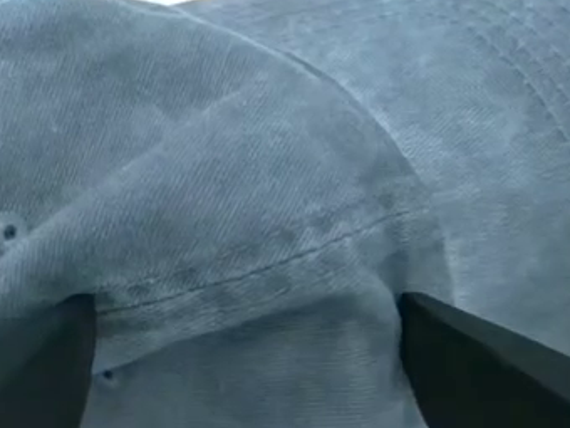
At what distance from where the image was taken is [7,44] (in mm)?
84

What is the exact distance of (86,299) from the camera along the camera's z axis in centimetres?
9.0

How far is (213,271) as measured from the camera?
0.091m

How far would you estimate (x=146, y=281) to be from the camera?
0.293ft

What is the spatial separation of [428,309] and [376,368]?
0.052ft

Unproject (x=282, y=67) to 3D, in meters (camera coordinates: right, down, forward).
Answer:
(-0.001, -0.027, 0.102)

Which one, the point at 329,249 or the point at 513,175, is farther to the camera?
the point at 513,175

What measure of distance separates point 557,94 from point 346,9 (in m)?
0.050

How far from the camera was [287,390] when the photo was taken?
0.101 m

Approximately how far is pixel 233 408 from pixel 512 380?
47 millimetres

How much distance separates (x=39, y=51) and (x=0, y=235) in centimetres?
3.2

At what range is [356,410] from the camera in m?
0.105

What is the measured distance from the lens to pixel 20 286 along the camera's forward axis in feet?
0.273

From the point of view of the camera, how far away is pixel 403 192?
10.7cm

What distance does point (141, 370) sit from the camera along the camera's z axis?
9.6cm

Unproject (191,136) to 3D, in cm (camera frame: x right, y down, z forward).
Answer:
(-1.6, -1.3, 9.4)

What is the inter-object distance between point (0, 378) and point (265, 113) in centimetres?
6.1

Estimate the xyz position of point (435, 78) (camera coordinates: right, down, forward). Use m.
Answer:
(0.032, -0.029, 0.125)

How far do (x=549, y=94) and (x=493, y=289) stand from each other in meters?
0.044

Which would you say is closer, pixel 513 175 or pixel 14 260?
pixel 14 260

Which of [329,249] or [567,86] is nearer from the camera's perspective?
[329,249]
